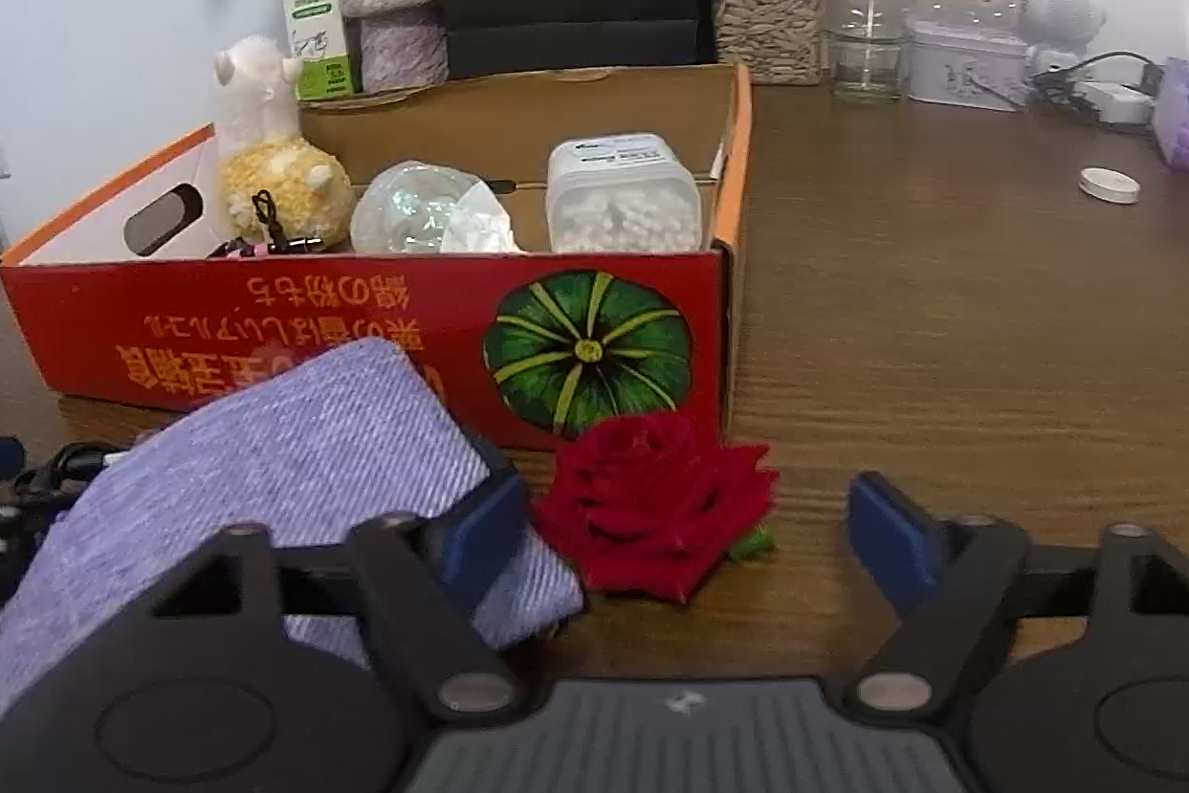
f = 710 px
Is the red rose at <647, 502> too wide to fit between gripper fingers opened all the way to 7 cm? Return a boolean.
false
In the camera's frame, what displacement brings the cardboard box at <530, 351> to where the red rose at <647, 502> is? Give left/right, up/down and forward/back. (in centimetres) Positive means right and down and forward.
(3.4, 3.3, -3.3)
